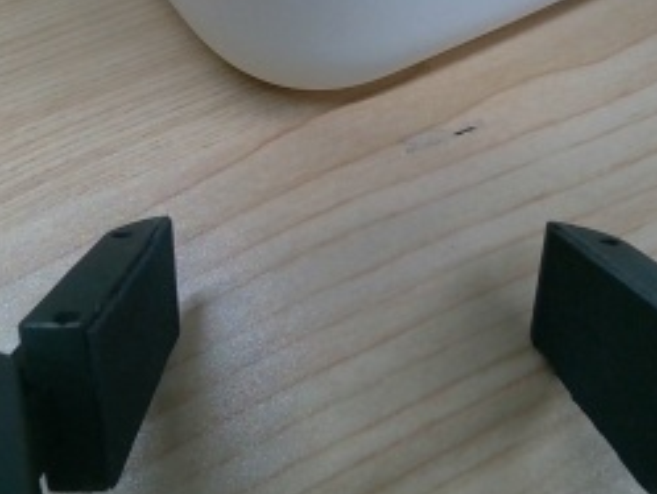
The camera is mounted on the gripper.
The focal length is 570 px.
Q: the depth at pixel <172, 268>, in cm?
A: 9.3
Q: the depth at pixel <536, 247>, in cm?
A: 11.7
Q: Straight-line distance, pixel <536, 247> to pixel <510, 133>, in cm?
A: 2.9
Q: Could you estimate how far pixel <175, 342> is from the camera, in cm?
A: 10.2
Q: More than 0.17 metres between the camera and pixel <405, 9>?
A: nope
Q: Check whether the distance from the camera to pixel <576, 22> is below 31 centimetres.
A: yep
